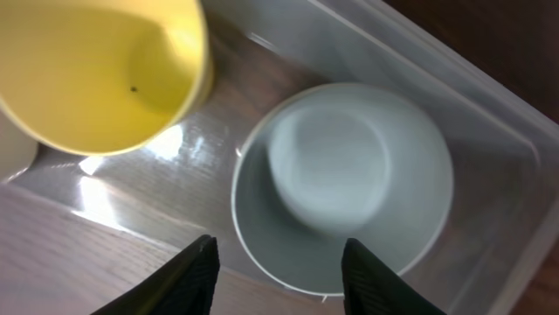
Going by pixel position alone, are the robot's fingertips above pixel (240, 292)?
Yes
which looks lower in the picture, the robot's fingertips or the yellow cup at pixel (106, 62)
The robot's fingertips
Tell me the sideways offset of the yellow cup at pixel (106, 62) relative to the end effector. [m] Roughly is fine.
0.09 m left
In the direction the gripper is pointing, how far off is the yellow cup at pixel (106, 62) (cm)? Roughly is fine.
Around 9 cm
